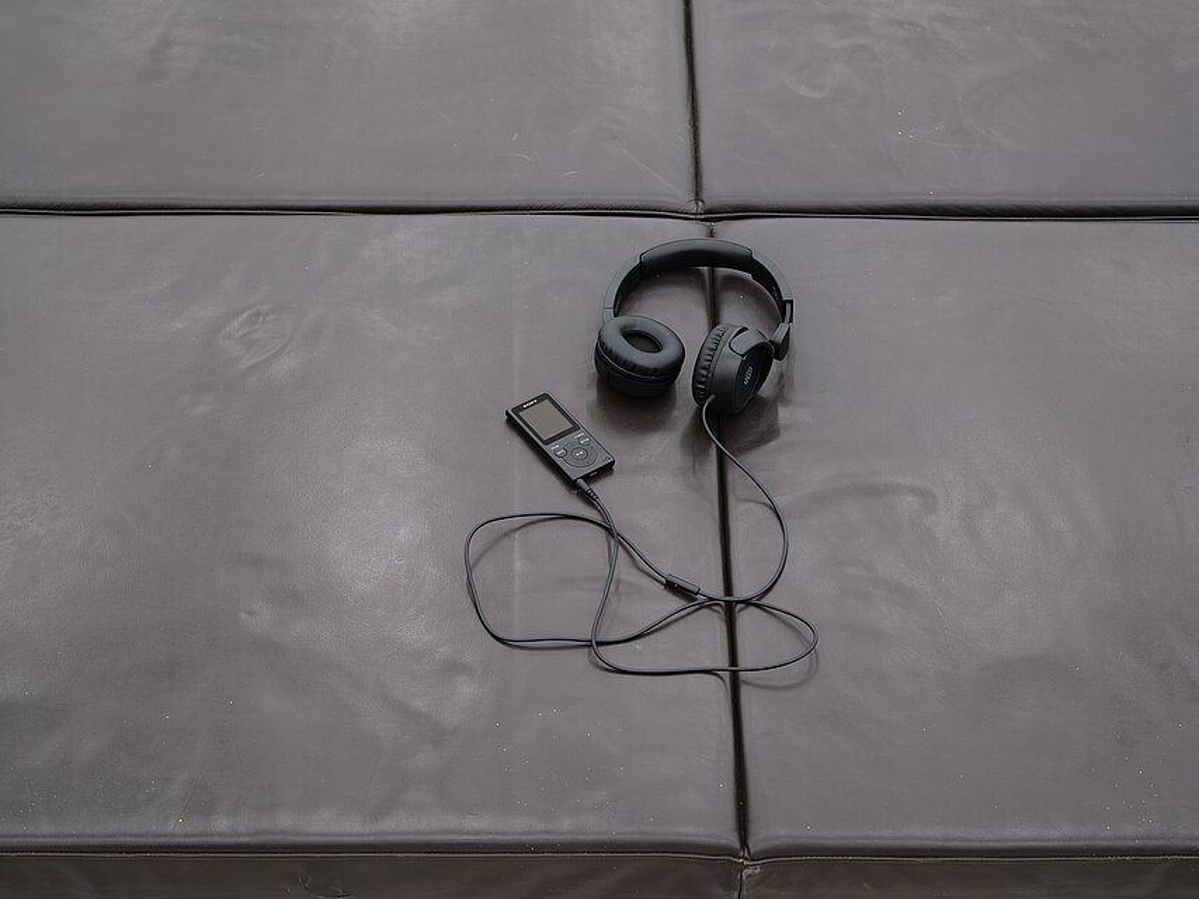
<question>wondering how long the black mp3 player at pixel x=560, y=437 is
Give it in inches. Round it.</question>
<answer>4 inches</answer>
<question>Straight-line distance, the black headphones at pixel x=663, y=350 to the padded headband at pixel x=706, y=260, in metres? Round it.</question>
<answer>0.14 metres</answer>
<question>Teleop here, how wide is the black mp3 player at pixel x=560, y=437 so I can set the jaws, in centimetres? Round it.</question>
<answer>4 centimetres</answer>
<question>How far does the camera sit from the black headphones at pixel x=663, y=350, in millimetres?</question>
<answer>1491 millimetres</answer>
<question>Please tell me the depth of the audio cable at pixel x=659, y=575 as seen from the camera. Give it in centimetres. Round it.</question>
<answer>142 centimetres</answer>
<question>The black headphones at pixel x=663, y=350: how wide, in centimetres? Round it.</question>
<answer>17 centimetres</answer>
